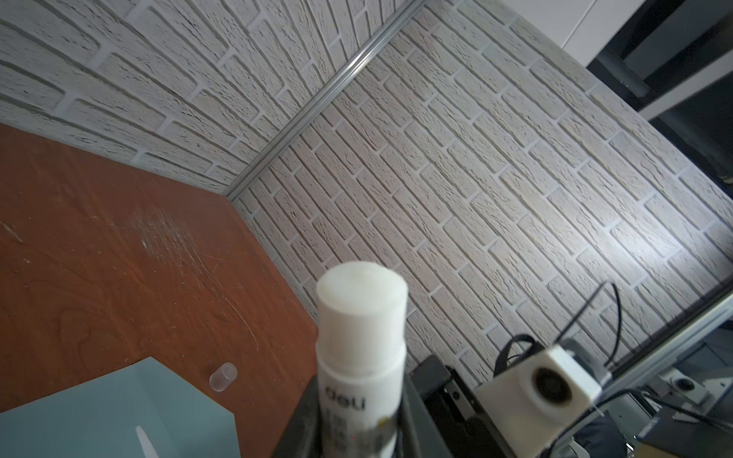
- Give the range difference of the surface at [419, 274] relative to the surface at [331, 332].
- 65.4 cm.
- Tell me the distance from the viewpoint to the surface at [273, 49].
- 59.1 cm.
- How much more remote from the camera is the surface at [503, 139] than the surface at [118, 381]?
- 41.3 cm.
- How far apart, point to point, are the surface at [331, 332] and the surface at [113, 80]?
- 62.6 cm.
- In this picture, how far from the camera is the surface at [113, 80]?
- 44.2 cm.
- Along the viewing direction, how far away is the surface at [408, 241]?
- 72.7 cm.
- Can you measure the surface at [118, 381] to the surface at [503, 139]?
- 85.2 cm.
